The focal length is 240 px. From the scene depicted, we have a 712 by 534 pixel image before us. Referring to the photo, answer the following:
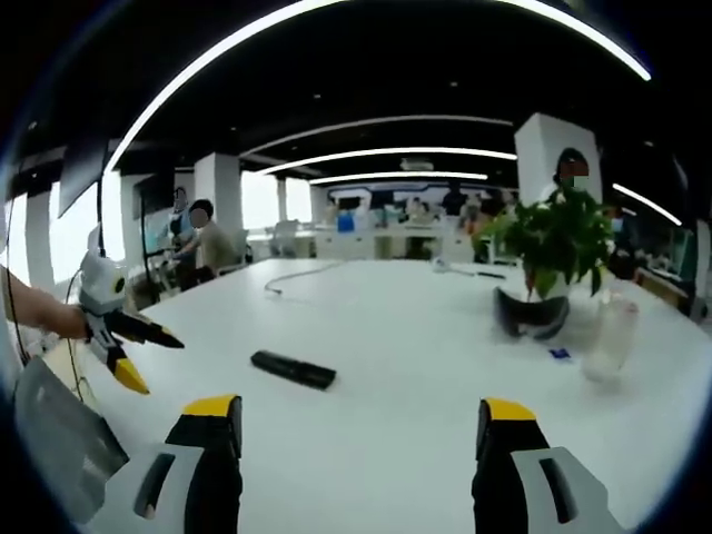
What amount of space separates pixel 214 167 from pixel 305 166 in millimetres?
2670

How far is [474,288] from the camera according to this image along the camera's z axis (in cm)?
68.9

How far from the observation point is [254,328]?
1.605ft

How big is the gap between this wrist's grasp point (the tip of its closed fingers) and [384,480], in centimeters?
13.6

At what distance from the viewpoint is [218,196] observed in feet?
10.676

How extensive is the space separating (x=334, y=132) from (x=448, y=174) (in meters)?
2.873

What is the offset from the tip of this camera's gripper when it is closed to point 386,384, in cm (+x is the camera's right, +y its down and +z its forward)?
(3.0, 8.4, 18.5)

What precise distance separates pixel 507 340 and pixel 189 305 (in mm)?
881

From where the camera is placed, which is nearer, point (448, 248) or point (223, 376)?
point (223, 376)

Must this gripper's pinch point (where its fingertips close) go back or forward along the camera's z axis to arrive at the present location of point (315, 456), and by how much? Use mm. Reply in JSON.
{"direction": "forward", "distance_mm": 70}

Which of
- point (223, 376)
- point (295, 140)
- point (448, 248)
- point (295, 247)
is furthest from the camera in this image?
point (295, 140)

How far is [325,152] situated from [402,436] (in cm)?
539.9

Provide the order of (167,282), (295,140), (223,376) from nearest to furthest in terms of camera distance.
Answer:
(223,376) < (167,282) < (295,140)

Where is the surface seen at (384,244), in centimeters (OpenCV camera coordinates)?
(37.7, -58.6, 322.2)

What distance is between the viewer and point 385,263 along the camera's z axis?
1.093 meters

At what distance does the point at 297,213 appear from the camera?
16.973 ft

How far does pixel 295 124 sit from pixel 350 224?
74.92 inches

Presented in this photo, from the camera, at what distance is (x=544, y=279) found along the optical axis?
1.231ft

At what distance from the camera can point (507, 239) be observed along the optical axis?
46.2cm

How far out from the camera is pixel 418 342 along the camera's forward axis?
0.416 meters

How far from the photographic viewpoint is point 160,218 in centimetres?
193.6

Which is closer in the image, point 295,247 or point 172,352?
point 172,352

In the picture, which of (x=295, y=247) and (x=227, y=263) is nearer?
(x=227, y=263)

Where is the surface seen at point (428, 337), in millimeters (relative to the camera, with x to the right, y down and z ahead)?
(137, 98, 430)

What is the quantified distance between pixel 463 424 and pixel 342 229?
3.531m

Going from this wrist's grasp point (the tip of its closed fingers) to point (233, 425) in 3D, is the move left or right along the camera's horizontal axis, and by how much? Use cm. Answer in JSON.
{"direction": "left", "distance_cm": 6.1}

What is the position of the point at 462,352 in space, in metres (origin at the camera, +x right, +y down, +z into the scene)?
(0.183, 0.115, 0.371)
